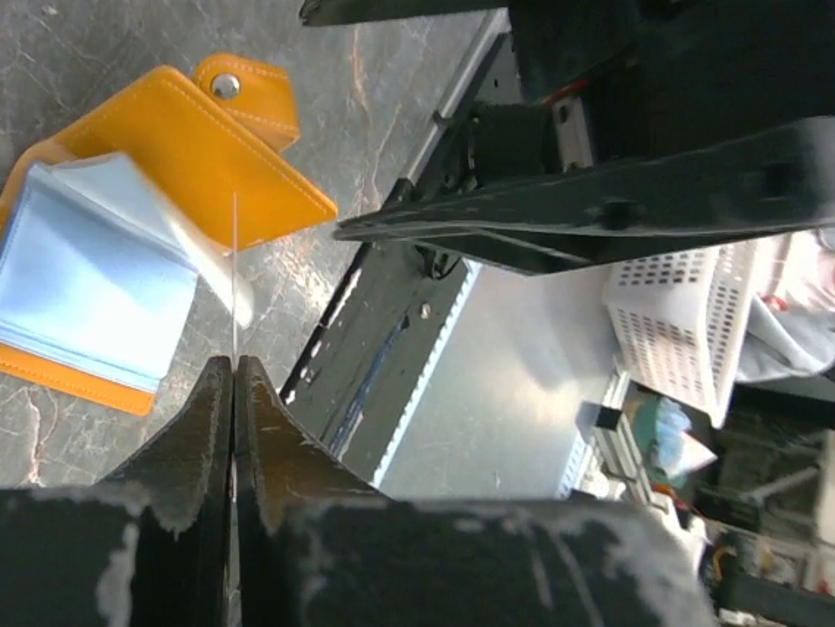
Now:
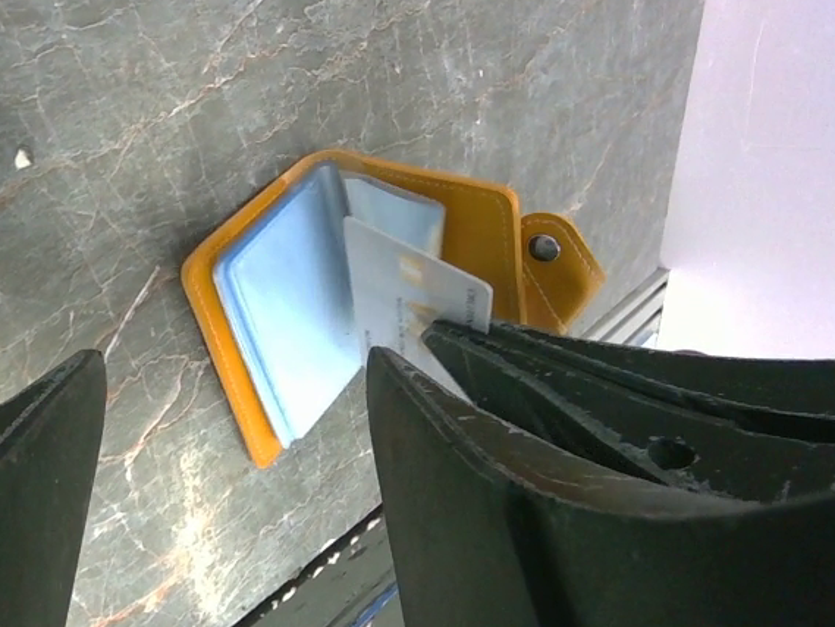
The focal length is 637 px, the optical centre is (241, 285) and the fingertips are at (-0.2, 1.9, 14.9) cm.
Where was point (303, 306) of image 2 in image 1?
[93, 288]
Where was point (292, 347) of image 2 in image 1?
[100, 324]
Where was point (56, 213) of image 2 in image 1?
out of view
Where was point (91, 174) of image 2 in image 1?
out of view
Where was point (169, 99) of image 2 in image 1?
out of view
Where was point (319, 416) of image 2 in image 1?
[172, 352]
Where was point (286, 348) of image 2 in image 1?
[95, 329]
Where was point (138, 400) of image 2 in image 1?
[6, 441]
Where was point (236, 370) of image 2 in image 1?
[67, 375]
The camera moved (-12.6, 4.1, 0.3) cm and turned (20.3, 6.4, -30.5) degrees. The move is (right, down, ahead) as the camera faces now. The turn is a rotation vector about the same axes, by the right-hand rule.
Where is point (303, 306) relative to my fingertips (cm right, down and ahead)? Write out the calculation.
In image 1: (93, 288)
Lens distortion: small
With the camera's turn undone = (93, 288) rotated by (-20.3, -6.4, 30.5) degrees = (-31, 412)
Parallax in x = -31 − 303 = -334 px
Pixels from centre = -31 − 241 = -272 px
Depth = (focal length × move right − pixels from centre × move ahead) / parallax = (637 × (-12.6) − (-272) × 0.3) / (-334) = (-8026.2 − (-81.6)) / (-334) = -7944.6 / (-334) = 23.8 cm
Right of the camera = (x − centre x) × depth / focal length = (303 − 241) × 23.8 / 637 = 2.3 cm
Down from the camera = (y − centre y) × depth / focal length = (306 − 285) × 23.8 / 637 = 0.8 cm
From the fingertips = (right, down, depth) − fingertips = (2.3, 0.8, 23.8) − (-0.2, 1.9, 14.9) = (2.5, -1.1, 8.9) cm
Is that point where the fingertips would close? no
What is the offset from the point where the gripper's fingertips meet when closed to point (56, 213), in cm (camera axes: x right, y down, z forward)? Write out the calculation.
In image 1: out of view, so can't triangulate
Depth ≈ 17.6 cm
Right of the camera = (x − centre x) × depth / focal length = (56 − 241) × 17.6 / 637 = -5.1 cm
Down from the camera = (y − centre y) × depth / focal length = (213 − 285) × 17.6 / 637 = -2.0 cm
From the fingertips = (right, down, depth) − fingertips = (-5.1, -2.0, 17.6) − (-0.2, 1.9, 14.9) = (-4.9, -3.9, 2.7) cm
Is that point where the fingertips would close? no
